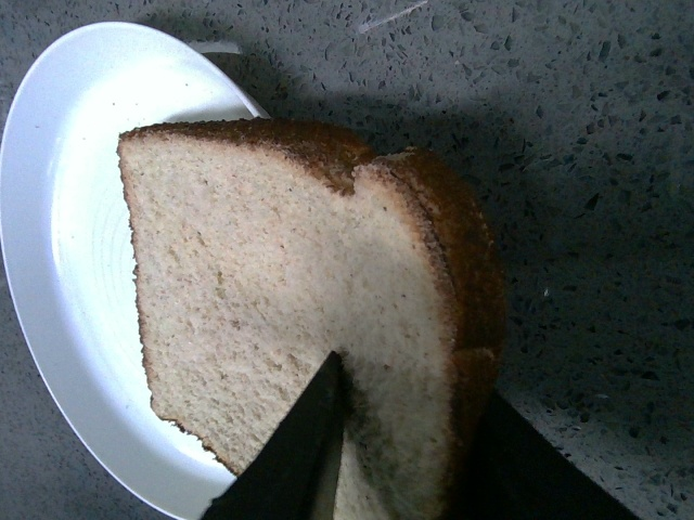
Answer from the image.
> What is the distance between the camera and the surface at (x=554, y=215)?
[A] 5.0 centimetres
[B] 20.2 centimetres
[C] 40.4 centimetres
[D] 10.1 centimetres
D
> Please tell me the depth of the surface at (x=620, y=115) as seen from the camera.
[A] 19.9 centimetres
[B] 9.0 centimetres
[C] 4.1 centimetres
B
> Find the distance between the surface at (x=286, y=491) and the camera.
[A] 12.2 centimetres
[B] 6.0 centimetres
B
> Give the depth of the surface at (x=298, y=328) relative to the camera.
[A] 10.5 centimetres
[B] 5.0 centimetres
A
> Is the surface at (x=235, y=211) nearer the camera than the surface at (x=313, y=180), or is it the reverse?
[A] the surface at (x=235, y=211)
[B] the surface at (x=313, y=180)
B
